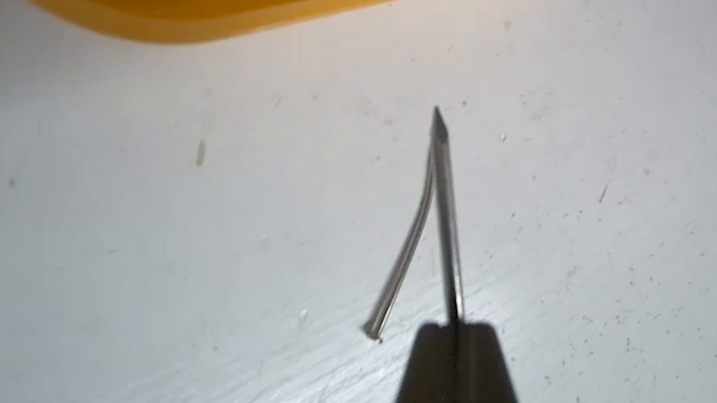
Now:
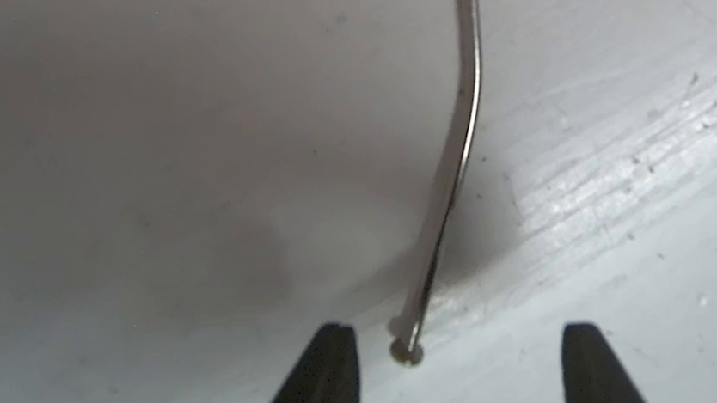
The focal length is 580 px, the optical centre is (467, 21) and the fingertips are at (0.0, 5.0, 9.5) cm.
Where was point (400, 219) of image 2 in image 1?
[383, 265]
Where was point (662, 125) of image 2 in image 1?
[497, 234]
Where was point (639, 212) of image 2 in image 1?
[484, 278]
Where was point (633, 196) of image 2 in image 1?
[482, 269]
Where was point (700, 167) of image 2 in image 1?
[509, 259]
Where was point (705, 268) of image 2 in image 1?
[507, 313]
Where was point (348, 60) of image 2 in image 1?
[378, 177]
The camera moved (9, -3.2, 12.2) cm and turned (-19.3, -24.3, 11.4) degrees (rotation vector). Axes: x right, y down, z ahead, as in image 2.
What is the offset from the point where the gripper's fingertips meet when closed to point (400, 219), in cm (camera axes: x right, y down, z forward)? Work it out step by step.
In image 1: (383, 265)
Lens distortion: small
With the camera's turn undone = (383, 265) rotated by (19.3, 24.3, -11.4) degrees = (661, 47)
Disparity in x = 661 − 400 = 261 px
Pixels from centre = 661 − 467 = 194 px
Depth = (focal length × move right − pixels from centre × move ahead) ÷ disparity = (580 × 9 − 194 × 12.2) ÷ 261 = (5220 − 2366.8) ÷ 261 = 2853.2 ÷ 261 = 10.9 cm
Right of the camera ≈ -1.3 cm
Down from the camera ≈ 3.5 cm
Offset = (right, down, depth) − fingertips = (-1.3, 3.5, 10.9) − (0.0, 5.0, 9.5) = (-1.3, -1.5, 1.4) cm
Would the fingertips close on that exact spot? no
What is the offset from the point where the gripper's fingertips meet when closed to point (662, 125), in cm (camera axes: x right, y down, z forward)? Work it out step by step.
In image 1: (497, 234)
Lens distortion: small
With the camera's turn undone = (497, 234) rotated by (19.3, 24.3, -11.4) degrees = (782, 5)
Disparity in x = 782 − 662 = 120 px
Pixels from centre = 782 − 467 = 315 px
Depth = (focal length × move right − pixels from centre × move ahead) ÷ disparity = (580 × 9 − 315 × 12.2) ÷ 120 = (5220 − 3843) ÷ 120 = 1377 ÷ 120 = 11.5 cm
Right of the camera ≈ 3.9 cm
Down from the camera ≈ 1.9 cm
Offset = (right, down, depth) − fingertips = (3.9, 1.9, 11.5) − (0.0, 5.0, 9.5) = (3.9, -3.1, 2.0) cm
Would the fingertips close on that exact spot? no
